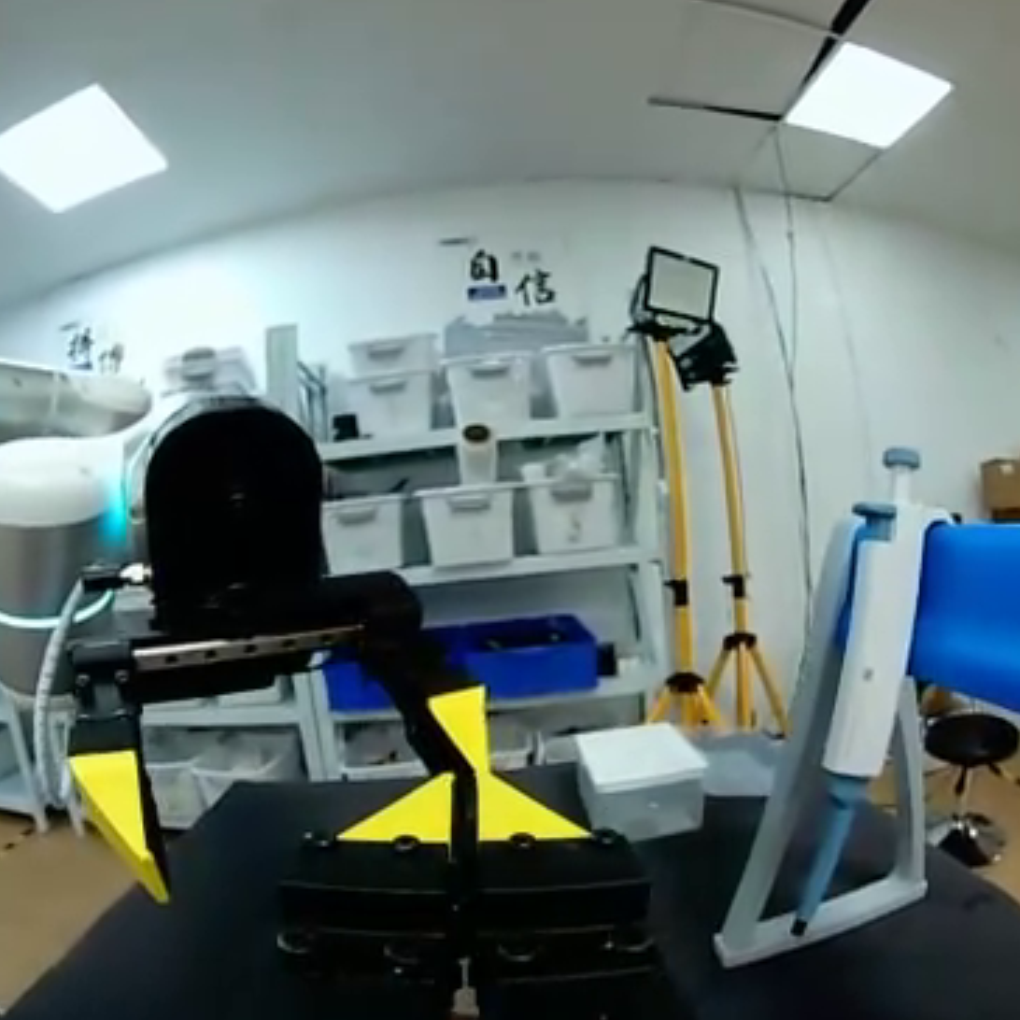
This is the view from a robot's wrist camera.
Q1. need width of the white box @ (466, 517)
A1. I'd put it at 0.25 meters.

